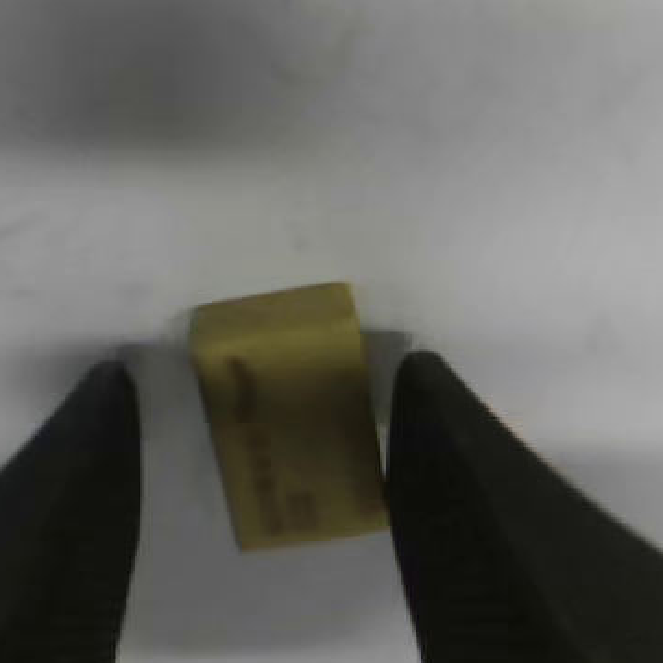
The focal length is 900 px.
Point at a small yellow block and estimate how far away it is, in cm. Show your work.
Location: (277, 357)
Opposite edges: (267, 294), (311, 540)
Apparent span = sqrt((311 - 267)^2 + (540 - 294)^2) = 250 px
Actual span: about 3.3 cm
Distance = focal length * actual span / apparent span = 900 * 3.3 / 250 = 11.9 cm
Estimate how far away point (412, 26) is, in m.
0.10
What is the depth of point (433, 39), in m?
0.10
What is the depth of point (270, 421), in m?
0.11
